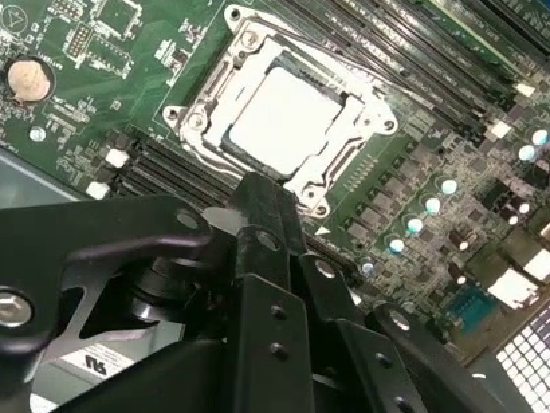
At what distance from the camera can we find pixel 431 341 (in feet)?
0.40

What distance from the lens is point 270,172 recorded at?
0.920ft

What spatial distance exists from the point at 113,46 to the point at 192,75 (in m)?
0.04

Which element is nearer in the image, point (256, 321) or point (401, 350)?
point (256, 321)

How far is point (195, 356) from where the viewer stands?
85 mm

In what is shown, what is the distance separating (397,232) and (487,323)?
0.246 feet

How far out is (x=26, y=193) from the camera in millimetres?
250

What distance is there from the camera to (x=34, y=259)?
3.11 inches

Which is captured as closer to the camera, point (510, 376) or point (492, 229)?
point (510, 376)

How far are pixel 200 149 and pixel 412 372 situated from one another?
0.615 feet

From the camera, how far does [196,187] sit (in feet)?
0.93

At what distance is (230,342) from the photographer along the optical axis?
85 millimetres

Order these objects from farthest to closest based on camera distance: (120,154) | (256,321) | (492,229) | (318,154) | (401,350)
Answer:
(492,229) → (318,154) → (120,154) → (401,350) → (256,321)

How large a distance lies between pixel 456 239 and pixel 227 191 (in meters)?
0.13

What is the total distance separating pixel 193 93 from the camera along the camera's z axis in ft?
0.87

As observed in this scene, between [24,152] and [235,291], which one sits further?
[24,152]

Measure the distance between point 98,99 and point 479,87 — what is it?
189mm

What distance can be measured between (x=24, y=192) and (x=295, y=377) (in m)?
0.21

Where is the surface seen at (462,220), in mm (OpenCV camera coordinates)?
(104, 8, 306)

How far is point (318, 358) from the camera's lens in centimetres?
10.5

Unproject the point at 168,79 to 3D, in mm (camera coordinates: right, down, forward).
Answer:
(-53, -63, 262)

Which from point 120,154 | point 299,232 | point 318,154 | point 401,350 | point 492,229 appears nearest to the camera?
point 401,350

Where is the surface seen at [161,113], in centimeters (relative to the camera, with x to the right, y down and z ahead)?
(-5.8, -4.7, 26.8)
